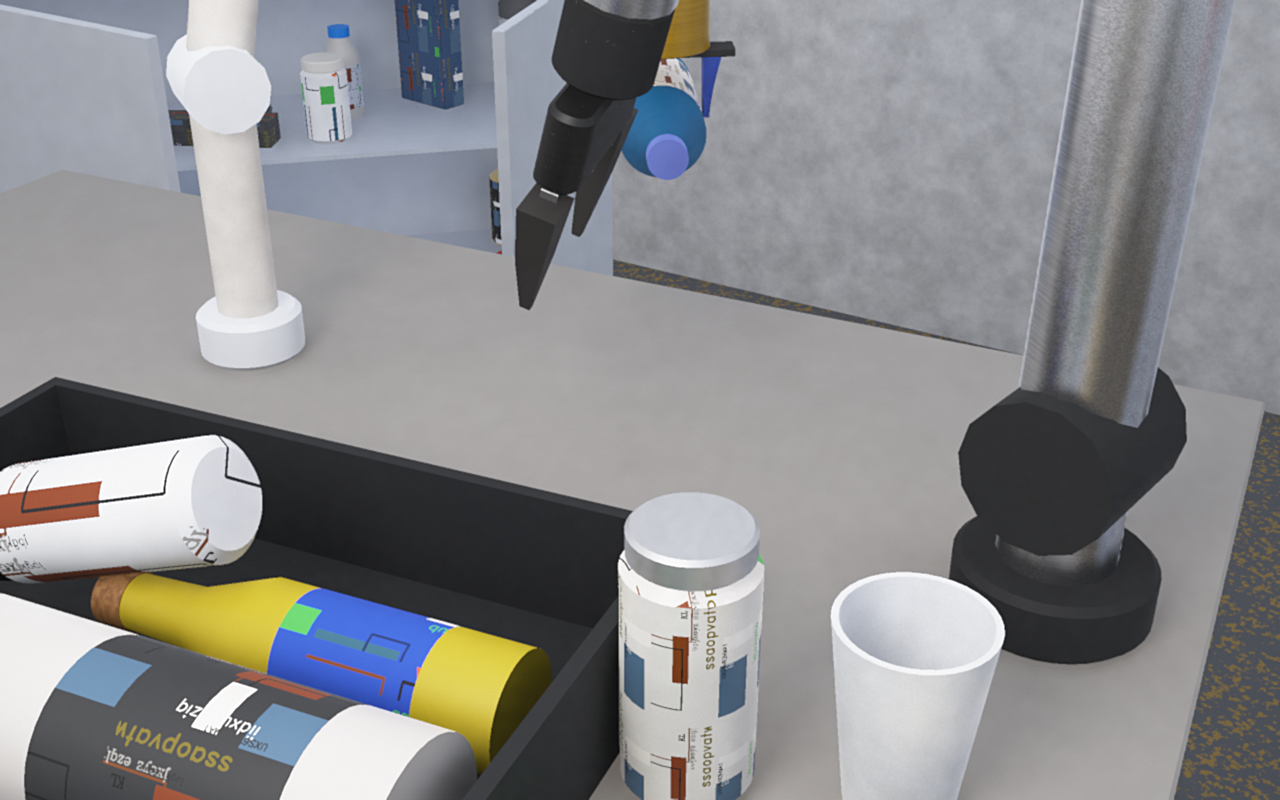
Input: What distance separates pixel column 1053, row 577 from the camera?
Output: 73.4 centimeters
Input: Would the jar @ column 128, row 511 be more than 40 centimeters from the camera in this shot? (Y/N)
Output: Y
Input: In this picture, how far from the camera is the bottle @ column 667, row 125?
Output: 105.8 centimeters
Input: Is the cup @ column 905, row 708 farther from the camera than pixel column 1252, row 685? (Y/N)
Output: N
